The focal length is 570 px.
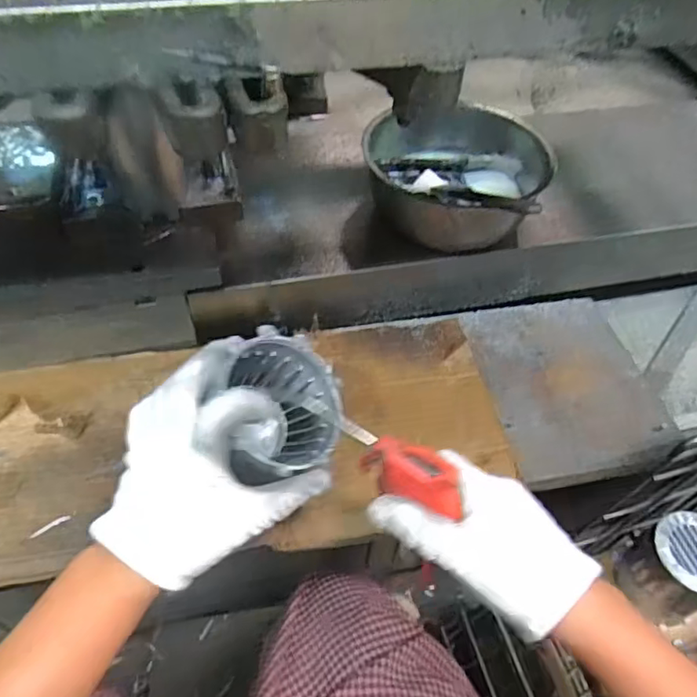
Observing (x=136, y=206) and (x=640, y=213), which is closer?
(x=136, y=206)

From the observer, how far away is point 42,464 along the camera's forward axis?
0.476 meters

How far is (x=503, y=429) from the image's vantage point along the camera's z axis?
1.681 feet

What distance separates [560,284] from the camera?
0.648 m

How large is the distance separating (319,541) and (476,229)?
0.320 m

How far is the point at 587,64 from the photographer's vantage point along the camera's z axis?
1.126 metres

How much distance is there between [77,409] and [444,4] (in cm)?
42.9

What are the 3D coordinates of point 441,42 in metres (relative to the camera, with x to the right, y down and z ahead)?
(0.054, -0.177, 0.332)

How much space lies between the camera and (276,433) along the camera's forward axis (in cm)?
42.9

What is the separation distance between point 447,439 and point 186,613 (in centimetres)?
76.6

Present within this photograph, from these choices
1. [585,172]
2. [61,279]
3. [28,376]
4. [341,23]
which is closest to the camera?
[341,23]

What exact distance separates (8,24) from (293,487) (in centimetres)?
29.4

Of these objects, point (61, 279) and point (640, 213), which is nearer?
point (61, 279)

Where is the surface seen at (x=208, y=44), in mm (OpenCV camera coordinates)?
(-74, -161, 302)

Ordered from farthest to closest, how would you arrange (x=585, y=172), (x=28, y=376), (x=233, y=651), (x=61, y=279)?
(x=233, y=651)
(x=585, y=172)
(x=28, y=376)
(x=61, y=279)

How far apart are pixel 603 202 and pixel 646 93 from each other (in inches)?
23.13

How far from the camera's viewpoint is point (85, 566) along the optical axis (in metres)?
0.338

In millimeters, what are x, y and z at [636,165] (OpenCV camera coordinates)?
(359, -229, 714)

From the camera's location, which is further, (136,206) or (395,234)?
(395,234)

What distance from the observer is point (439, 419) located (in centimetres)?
51.4

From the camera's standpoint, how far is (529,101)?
1.022m

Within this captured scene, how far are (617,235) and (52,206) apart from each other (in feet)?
1.870

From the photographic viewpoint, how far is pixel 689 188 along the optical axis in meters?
0.692
